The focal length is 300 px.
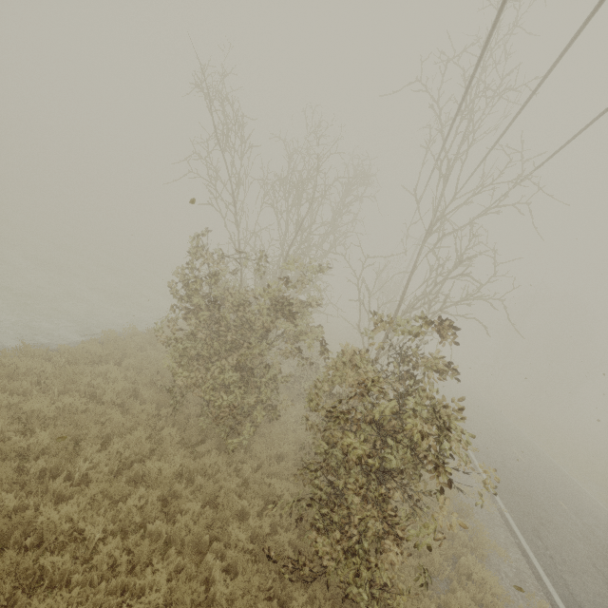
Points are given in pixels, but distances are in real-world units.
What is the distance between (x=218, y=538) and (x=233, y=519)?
0.60 m

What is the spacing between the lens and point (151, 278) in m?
27.5

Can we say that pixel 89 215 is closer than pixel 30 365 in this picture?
No

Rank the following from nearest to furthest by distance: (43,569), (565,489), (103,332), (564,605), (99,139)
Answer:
1. (43,569)
2. (564,605)
3. (103,332)
4. (565,489)
5. (99,139)

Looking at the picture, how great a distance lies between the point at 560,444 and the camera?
1008 inches

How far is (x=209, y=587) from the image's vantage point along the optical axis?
5.34m

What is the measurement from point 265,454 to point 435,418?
6.05 m

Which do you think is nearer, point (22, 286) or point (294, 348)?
point (294, 348)

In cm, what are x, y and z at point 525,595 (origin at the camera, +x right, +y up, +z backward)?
(565, -742, -775)

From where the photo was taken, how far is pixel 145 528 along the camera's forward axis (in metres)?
5.89

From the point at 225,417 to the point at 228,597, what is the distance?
3.56 metres

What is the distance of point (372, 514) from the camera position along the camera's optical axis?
4586mm

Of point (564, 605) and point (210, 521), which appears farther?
point (564, 605)

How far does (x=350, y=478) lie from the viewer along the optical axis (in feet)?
16.6

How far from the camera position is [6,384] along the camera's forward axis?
24.8ft

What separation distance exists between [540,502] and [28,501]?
683 inches

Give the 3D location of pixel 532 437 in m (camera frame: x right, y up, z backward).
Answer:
(18.52, -10.82, -24.64)

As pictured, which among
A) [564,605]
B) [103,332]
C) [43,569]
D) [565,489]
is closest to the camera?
[43,569]

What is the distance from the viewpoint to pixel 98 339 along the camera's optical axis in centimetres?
1185

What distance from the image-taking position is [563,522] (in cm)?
1191
